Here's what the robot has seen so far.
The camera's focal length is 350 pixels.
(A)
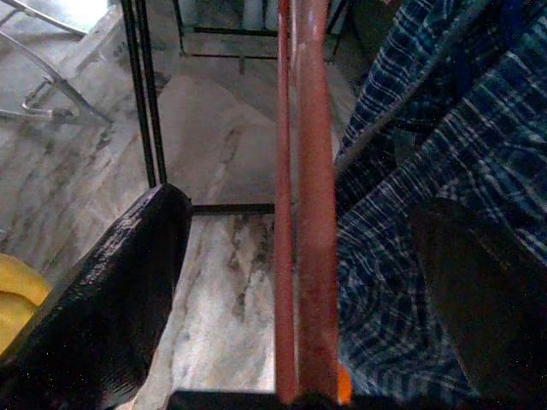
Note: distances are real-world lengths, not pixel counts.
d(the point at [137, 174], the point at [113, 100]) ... 279 millimetres
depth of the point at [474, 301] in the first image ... 74 millimetres
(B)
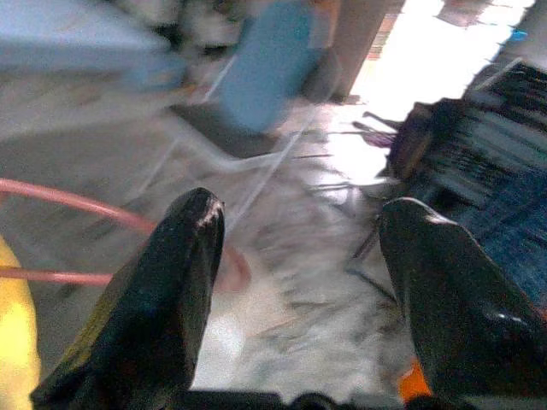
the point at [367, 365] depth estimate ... 1041 millimetres
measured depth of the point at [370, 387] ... 986 millimetres
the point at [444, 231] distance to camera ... 75 millimetres
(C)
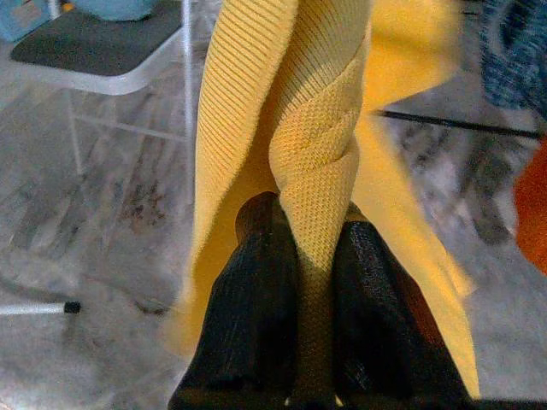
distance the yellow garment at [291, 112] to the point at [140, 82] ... 707 millimetres
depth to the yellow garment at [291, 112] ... 73 millimetres
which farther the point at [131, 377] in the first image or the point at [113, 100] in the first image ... The point at [113, 100] in the first image
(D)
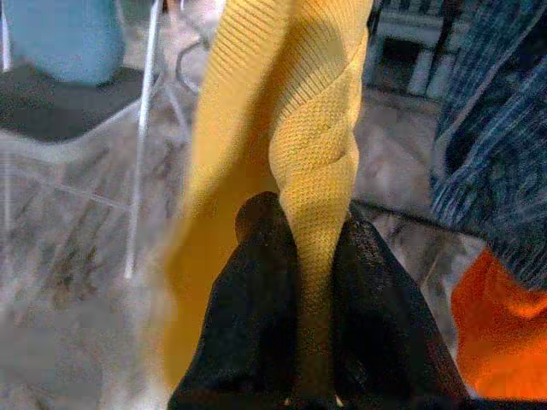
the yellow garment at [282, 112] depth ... 77 millimetres
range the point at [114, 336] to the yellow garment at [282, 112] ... 819 millimetres
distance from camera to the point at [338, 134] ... 72 millimetres
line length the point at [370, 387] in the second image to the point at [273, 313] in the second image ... 348 millimetres
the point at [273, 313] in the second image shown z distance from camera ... 1081 millimetres
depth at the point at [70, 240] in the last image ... 898 millimetres
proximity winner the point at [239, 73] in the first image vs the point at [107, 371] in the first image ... The point at [107, 371] in the first image
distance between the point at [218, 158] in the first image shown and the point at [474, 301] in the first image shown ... 894 millimetres
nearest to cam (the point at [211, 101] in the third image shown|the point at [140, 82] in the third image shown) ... The point at [211, 101] in the third image shown
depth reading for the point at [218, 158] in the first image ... 936 millimetres
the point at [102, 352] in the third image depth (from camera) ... 751 millimetres
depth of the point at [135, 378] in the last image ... 688 millimetres
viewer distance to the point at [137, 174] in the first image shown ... 887 millimetres
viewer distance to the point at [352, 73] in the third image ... 73 millimetres
